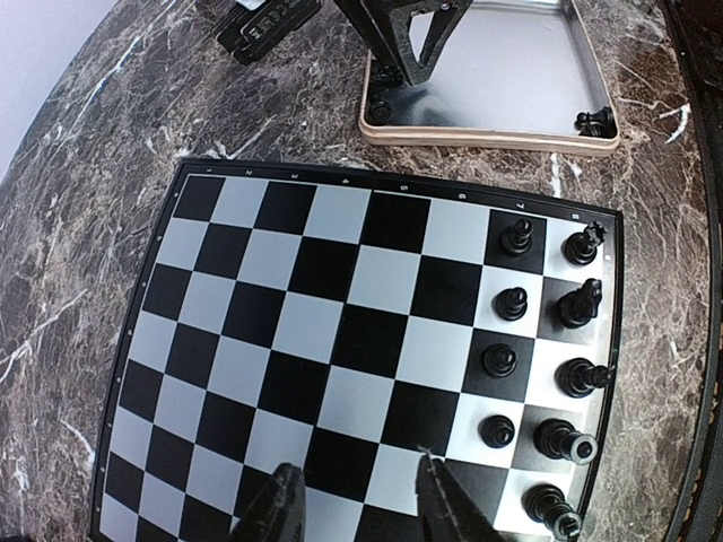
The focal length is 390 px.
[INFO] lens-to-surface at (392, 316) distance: 7.4 in
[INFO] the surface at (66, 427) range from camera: 8.9 in
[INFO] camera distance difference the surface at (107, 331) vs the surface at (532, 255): 2.3 in
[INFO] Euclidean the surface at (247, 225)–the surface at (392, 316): 3.9 in
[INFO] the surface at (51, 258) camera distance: 10.9 in
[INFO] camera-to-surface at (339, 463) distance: 6.7 in
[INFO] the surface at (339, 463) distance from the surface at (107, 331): 7.5 in
